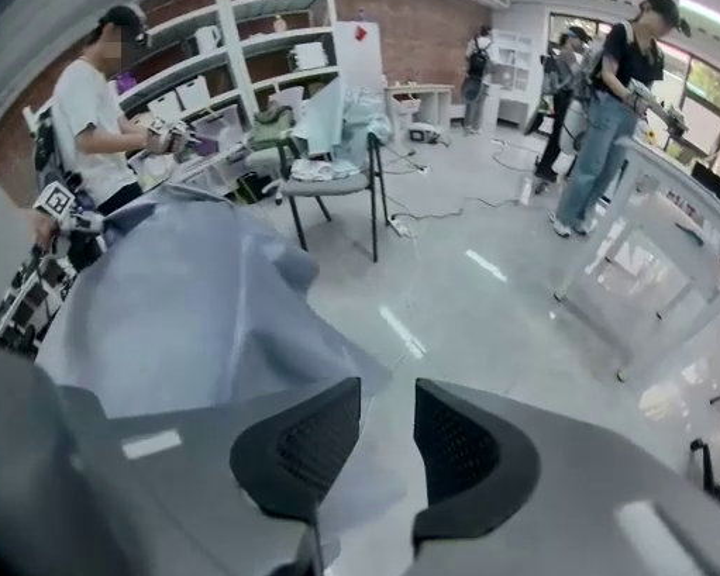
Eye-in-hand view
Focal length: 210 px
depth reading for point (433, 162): 82.3 in
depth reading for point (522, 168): 74.1 in
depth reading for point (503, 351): 30.2 in
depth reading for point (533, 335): 30.4 in
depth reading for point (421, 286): 41.7 in
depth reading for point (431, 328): 35.6 in
